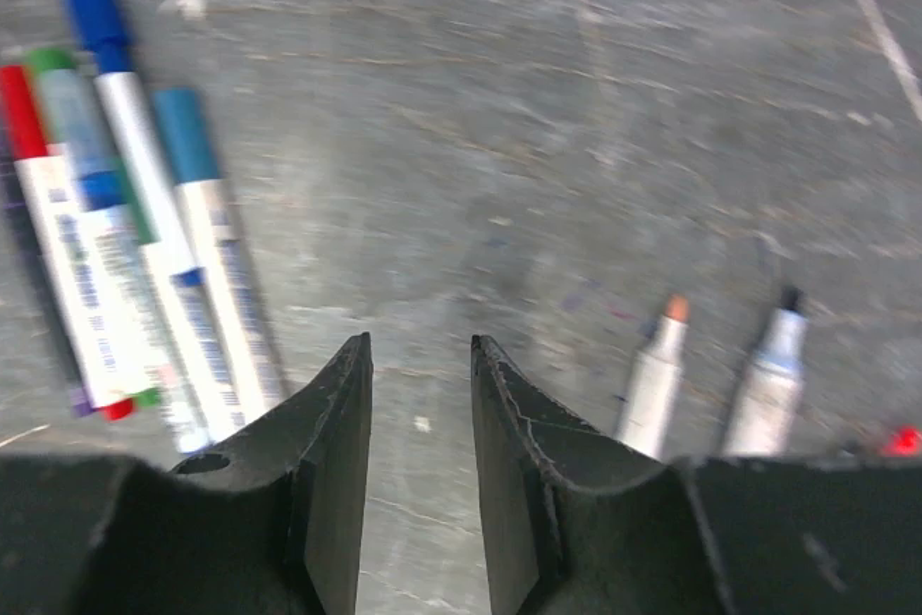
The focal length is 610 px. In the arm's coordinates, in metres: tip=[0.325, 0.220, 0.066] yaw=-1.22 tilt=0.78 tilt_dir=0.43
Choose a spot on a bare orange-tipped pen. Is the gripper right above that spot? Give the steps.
Bare orange-tipped pen: pixel (653, 385)
Where the gripper would land: (435, 309)
Error right in the image ≈ 0.073 m
Error up in the image ≈ -0.025 m
Image right, in the arm's axes = (cos(yaw), sin(yaw)) = (cos(-1.22), sin(-1.22)) = (0.344, -0.939)
Image up, in the arm's axes = (-sin(yaw), cos(yaw)) = (0.939, 0.344)
Move = error right * image right + error up * image up = 0.073 * (0.344, -0.939) + (-0.025) * (0.939, 0.344) = (0.002, -0.077) m
New position = tip + move = (0.325, 0.220) + (0.002, -0.077) = (0.327, 0.143) m
Distance to move = sqrt(0.002^2 + (-0.077)^2) = 0.077 m
Lined up (within 0.02 m)? 0.077 >= 0.02, so no
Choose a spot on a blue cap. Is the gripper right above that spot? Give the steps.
Blue cap: pixel (175, 100)
Where the gripper would land: (435, 309)
Error right in the image ≈ -0.084 m
Error up in the image ≈ 0.068 m
Image right, in the arm's axes = (cos(yaw), sin(yaw)) = (cos(-1.22), sin(-1.22)) = (0.344, -0.939)
Image up, in the arm's axes = (-sin(yaw), cos(yaw)) = (0.939, 0.344)
Move = error right * image right + error up * image up = -0.084 * (0.344, -0.939) + 0.068 * (0.939, 0.344) = (0.035, 0.102) m
New position = tip + move = (0.325, 0.220) + (0.035, 0.102) = (0.360, 0.322) m
Distance to move = sqrt(0.035^2 + 0.102^2) = 0.108 m
Lined up (within 0.02 m)? 0.108 >= 0.02, so no
